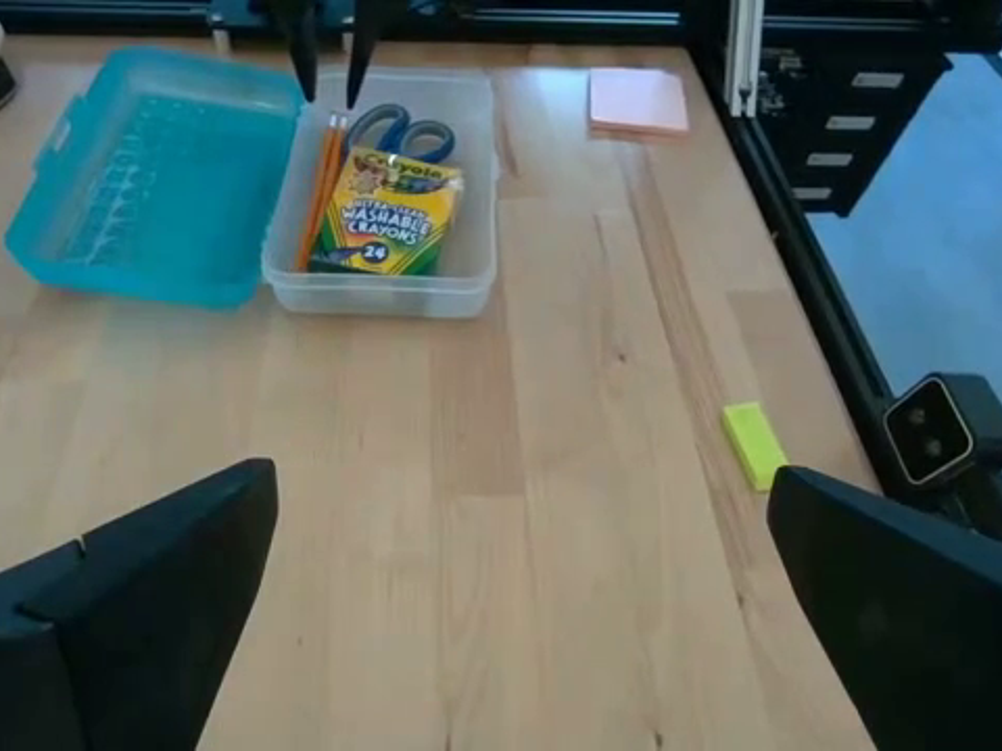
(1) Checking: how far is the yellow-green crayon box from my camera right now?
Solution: 0.408 meters
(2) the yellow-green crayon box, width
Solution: 0.073 meters
